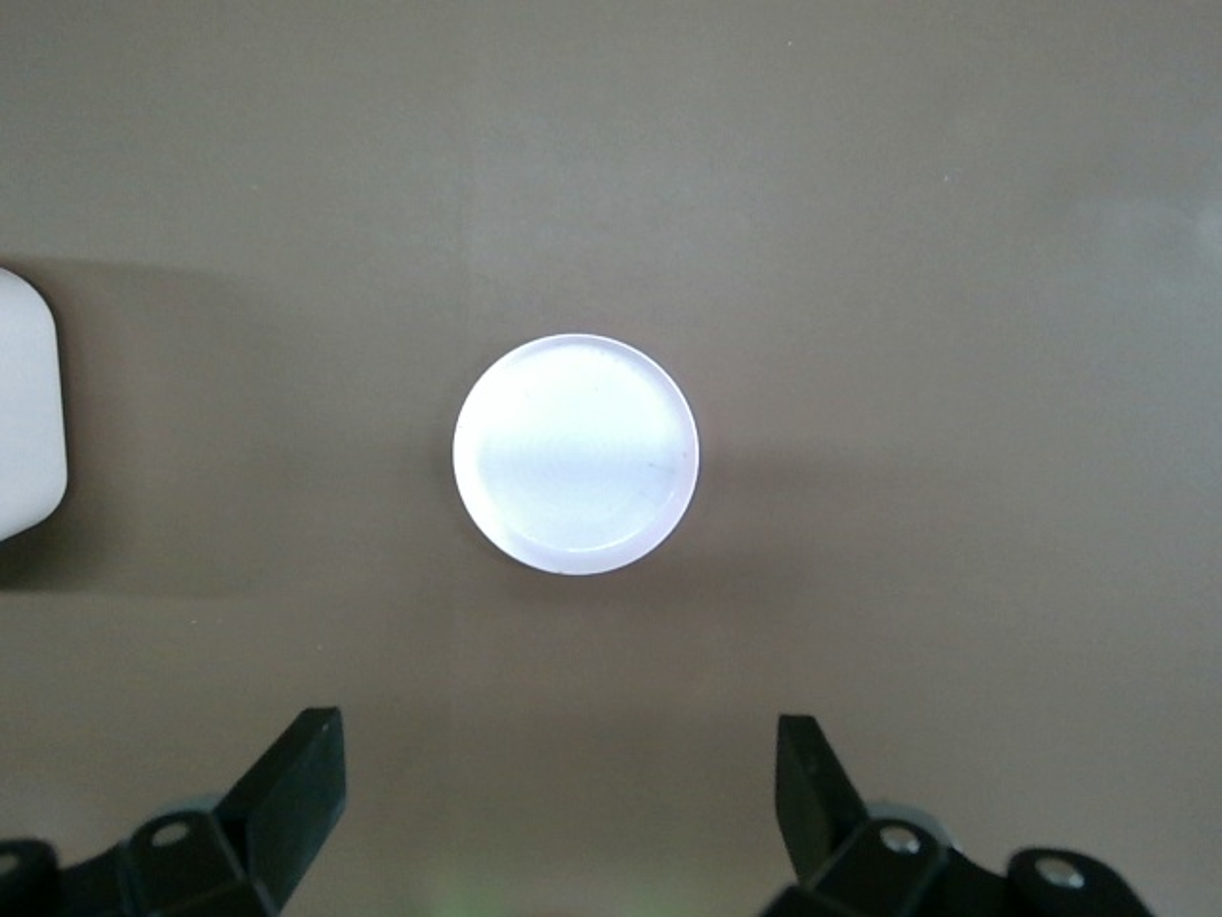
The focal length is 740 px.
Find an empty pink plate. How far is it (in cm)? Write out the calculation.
Location: (575, 453)
Endpoints: (453, 454), (699, 454)
Apparent size = 699 - 453 = 246 px
True size: about 18.7 cm
Depth = focal length * true size / apparent size = 740 * 18.7 / 246 = 56.3 cm
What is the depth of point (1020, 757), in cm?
63.2
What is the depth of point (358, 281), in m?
0.55
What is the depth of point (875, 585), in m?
0.60
